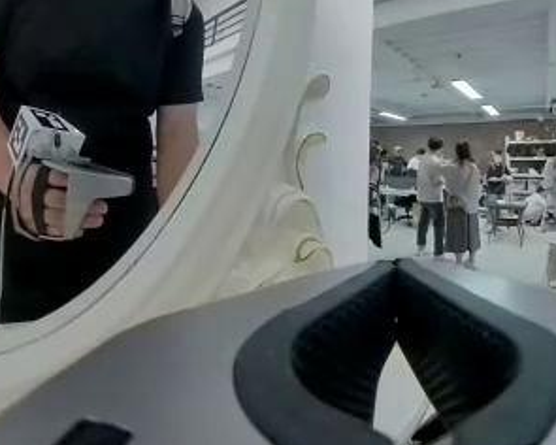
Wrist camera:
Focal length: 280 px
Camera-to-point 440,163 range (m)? About 2.75 metres
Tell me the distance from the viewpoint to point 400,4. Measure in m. About 1.76 metres
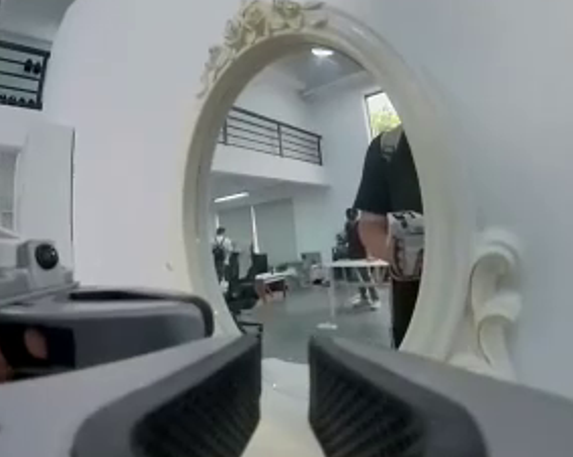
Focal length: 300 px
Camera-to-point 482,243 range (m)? About 0.27 metres
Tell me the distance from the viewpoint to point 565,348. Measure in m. About 0.23 metres
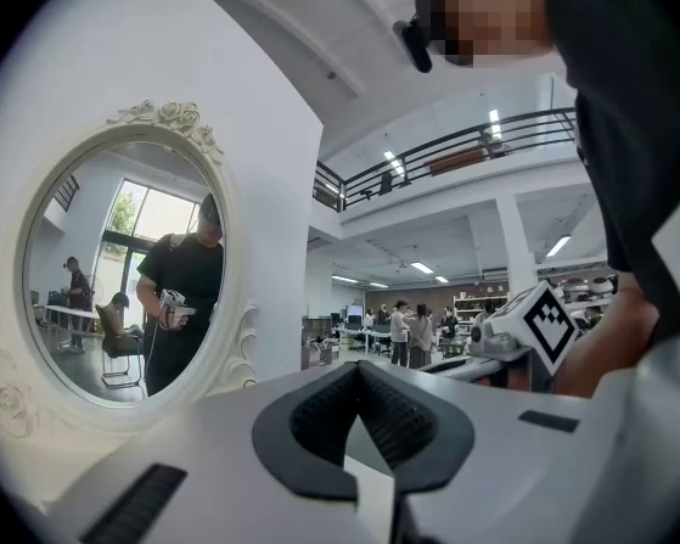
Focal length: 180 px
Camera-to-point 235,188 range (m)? About 0.39 metres
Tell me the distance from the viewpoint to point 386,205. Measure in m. About 2.34 metres
